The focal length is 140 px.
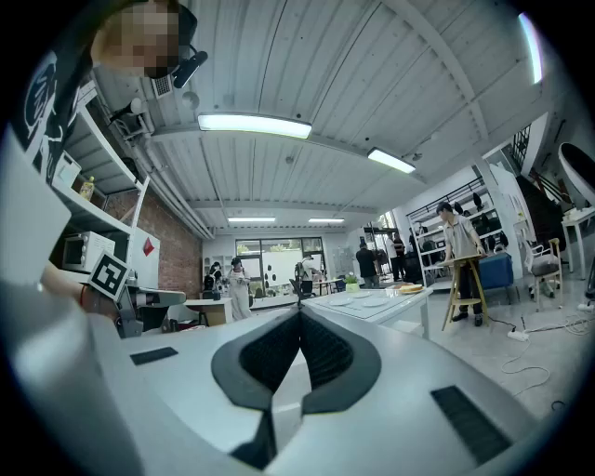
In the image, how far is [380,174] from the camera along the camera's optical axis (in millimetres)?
2715

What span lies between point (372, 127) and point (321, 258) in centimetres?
443.3

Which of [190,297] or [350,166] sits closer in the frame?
[350,166]

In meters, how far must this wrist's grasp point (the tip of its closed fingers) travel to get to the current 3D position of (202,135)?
2.154

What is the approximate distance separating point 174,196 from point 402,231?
8944 millimetres

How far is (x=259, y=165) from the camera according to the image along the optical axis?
2246 millimetres

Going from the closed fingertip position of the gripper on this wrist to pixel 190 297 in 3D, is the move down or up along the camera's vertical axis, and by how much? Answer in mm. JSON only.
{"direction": "down", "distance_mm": 1445}

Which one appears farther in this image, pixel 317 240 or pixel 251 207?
pixel 317 240

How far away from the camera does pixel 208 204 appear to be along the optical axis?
287.5 centimetres

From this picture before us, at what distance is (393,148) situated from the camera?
2.003 meters

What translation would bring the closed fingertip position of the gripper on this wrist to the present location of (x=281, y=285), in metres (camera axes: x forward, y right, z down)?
(4.736, -0.667, 1.599)

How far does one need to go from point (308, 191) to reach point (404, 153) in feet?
7.269

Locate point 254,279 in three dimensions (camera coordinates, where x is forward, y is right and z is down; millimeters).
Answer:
(4643, -1592, 1381)

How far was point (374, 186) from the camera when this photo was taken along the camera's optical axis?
10.452ft

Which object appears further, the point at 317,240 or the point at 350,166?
the point at 317,240

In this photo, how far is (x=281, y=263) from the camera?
503.9 centimetres

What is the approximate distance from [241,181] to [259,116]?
63.26 inches

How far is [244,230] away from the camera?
4806 mm

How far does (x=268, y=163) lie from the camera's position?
221.4cm

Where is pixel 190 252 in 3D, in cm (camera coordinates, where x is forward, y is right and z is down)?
(323.0, -298.6, 34.5)

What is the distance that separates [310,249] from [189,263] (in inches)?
159.91

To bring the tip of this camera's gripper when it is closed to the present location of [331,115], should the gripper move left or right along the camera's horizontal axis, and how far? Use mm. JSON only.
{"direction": "right", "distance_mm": 424}

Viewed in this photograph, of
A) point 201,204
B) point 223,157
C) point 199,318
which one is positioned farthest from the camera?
point 201,204

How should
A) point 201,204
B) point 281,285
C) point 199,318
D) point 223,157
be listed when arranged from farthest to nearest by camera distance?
point 281,285
point 201,204
point 223,157
point 199,318

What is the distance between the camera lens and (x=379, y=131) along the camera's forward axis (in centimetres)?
169.3

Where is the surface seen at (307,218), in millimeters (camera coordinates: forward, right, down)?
(4711, 244, -738)

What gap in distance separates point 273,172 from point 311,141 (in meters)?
1.039
